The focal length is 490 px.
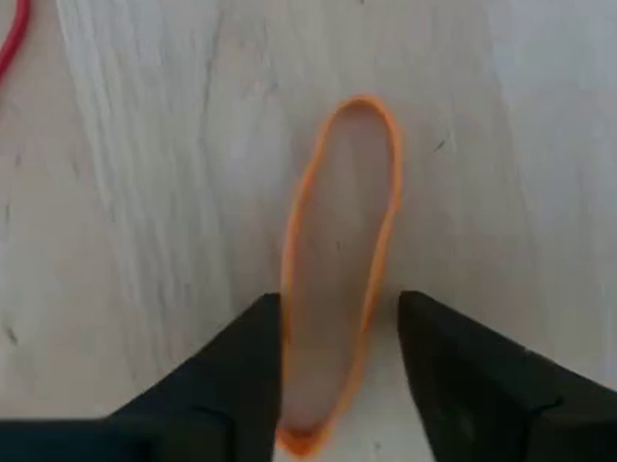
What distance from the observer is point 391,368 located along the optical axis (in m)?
0.110

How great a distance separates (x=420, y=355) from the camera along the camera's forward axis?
9.2 centimetres

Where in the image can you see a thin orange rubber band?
(337, 271)

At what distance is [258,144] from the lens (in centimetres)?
10.8

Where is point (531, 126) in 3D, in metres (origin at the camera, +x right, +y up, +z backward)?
(0.047, 0.022, -0.104)

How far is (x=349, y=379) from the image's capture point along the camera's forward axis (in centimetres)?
11.0

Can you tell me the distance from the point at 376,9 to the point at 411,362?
74 millimetres

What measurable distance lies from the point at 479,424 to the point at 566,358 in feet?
0.157

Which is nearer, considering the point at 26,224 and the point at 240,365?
the point at 240,365

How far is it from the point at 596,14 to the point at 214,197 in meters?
0.089

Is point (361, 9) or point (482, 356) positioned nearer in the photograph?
point (482, 356)

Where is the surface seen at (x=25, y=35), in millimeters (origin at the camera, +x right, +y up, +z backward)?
(-65, 45, -109)

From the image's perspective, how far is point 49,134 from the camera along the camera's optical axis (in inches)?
4.37

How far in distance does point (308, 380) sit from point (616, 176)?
7.9 centimetres

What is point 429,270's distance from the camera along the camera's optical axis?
10.8cm

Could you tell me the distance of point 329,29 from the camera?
4.14 inches

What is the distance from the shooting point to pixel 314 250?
0.358 feet
